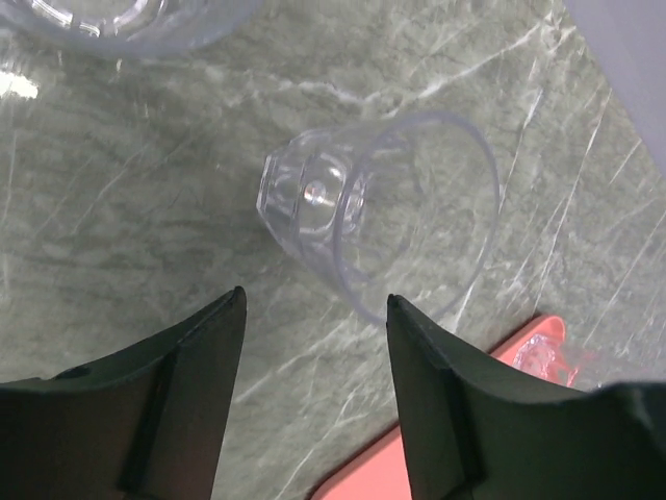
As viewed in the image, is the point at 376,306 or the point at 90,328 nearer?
the point at 90,328

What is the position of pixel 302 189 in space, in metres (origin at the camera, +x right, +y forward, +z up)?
(-0.016, 0.221, 0.034)

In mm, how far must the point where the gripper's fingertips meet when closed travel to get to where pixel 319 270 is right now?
93

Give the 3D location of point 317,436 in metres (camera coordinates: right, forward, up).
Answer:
(-0.009, 0.278, -0.126)

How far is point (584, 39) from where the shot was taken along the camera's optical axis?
1.049 feet

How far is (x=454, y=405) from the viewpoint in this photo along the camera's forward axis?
0.07 metres

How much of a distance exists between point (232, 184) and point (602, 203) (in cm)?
38.1

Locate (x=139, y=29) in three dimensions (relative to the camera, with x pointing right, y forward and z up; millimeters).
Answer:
(-77, 163, 90)

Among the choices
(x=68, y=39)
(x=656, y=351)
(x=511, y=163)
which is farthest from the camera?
(x=656, y=351)

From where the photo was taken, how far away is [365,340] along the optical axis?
27.8 centimetres

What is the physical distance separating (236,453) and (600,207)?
0.40 meters

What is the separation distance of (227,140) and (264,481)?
0.21 m

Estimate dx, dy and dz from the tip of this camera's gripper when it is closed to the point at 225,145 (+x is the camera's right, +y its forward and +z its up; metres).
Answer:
(-0.045, 0.044, 0.069)

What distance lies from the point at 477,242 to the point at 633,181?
24.8cm

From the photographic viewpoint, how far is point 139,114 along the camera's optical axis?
6.74 inches

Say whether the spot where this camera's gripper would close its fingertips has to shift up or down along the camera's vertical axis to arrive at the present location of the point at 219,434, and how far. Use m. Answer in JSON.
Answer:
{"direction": "down", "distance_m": 0.036}

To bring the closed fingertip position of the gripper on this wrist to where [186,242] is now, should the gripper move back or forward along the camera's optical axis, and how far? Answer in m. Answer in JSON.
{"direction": "forward", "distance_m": 0.046}

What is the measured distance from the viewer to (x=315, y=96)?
211 mm

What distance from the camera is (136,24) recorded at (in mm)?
162

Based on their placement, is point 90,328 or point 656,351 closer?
point 90,328

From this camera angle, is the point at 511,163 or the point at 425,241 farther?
the point at 511,163

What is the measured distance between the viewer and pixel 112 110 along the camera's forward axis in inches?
6.52

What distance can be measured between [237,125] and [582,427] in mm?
187

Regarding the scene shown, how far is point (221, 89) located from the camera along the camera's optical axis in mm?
186

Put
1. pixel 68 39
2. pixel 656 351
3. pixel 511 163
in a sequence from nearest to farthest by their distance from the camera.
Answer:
pixel 68 39
pixel 511 163
pixel 656 351

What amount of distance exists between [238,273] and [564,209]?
30.9 centimetres

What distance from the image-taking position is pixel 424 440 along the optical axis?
0.287ft
